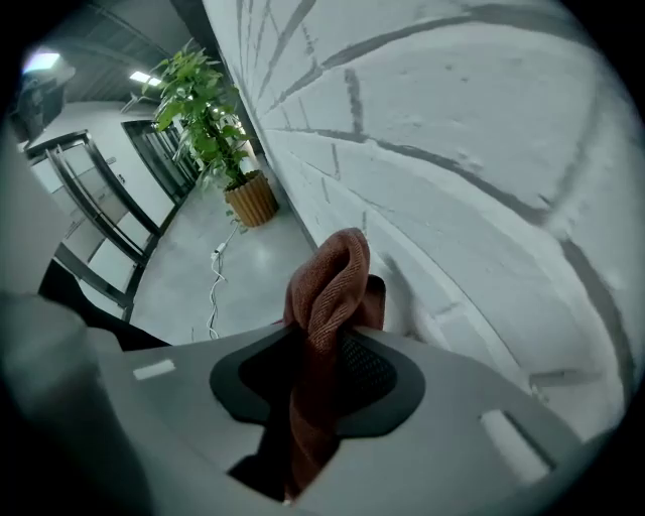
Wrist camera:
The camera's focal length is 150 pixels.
The depth of the rust-brown cloth near (329, 286) is 9.7 centimeters.
The depth of the spot at pixel (432, 281) is 9.7 centimeters.
The depth of the spot at pixel (229, 289) is 93.1 centimeters.
